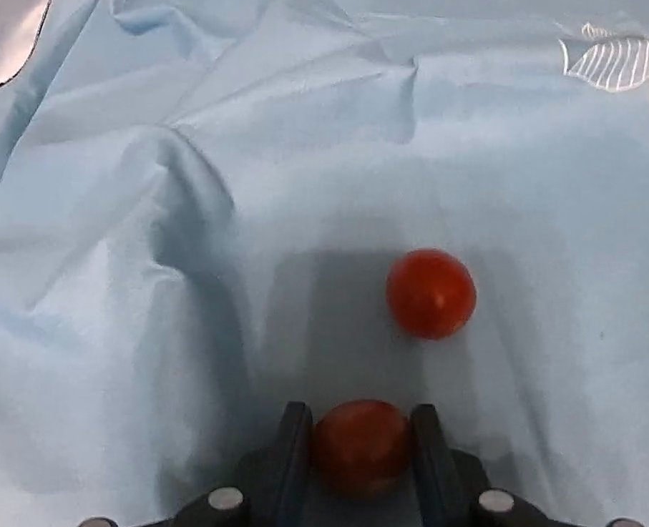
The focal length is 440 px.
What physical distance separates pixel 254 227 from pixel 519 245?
0.331ft

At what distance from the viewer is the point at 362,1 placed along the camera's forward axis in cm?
28.6

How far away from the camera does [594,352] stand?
12.5 cm

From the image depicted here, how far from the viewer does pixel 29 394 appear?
134mm

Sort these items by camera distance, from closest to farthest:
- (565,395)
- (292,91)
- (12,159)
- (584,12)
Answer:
1. (565,395)
2. (292,91)
3. (12,159)
4. (584,12)

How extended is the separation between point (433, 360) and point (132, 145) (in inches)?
5.34

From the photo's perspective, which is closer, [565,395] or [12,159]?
[565,395]

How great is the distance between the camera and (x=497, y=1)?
28.2cm

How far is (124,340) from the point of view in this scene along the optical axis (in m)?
0.124

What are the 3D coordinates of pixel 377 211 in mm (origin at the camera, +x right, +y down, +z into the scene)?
(20, -20, 167)

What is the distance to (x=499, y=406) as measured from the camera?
12.0 centimetres

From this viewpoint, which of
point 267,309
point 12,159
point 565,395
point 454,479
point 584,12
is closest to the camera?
point 454,479

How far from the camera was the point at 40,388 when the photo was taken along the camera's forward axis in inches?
5.32

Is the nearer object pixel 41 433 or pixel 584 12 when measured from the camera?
pixel 41 433

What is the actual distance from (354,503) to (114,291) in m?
0.095

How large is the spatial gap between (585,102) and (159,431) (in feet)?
0.750

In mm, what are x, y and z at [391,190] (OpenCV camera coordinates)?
(26, -29, 173)

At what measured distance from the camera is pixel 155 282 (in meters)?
0.120

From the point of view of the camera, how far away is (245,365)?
0.133m

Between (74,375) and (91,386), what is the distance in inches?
0.40

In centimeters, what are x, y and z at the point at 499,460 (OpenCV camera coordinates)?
(5.0, 5.6, 11.0)

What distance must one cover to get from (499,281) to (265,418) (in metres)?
0.091
